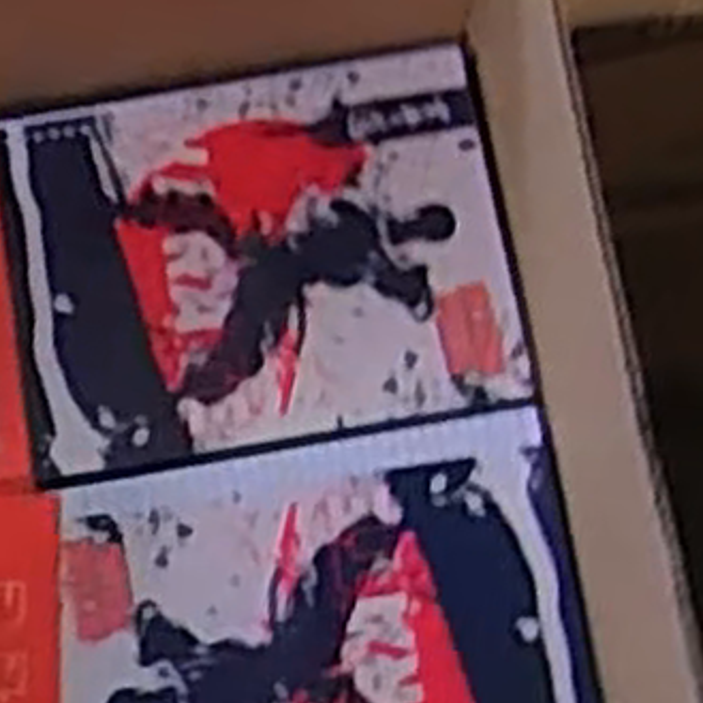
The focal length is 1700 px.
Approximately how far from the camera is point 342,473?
65.7cm

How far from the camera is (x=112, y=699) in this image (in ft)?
2.085

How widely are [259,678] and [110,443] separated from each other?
10.7cm

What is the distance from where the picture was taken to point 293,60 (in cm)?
69.6

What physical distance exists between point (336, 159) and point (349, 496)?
0.458 ft

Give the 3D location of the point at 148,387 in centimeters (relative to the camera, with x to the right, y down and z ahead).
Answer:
(-8.0, 1.4, 66.7)

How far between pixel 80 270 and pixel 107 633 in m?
0.145

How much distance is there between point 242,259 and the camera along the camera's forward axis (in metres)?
0.680

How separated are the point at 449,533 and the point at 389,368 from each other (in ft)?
0.222

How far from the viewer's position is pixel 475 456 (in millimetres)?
660

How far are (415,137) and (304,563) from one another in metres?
0.180

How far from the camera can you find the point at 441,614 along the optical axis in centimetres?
64.5

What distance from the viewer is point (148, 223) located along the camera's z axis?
68.4cm

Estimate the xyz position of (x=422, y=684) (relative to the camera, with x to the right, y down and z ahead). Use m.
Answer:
(0.026, 0.123, 0.637)

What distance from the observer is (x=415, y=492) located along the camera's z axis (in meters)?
0.656

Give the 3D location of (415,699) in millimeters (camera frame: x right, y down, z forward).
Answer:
(23, 128, 636)

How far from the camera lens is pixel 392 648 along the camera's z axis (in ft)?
2.102

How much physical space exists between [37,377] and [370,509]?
14.1 cm
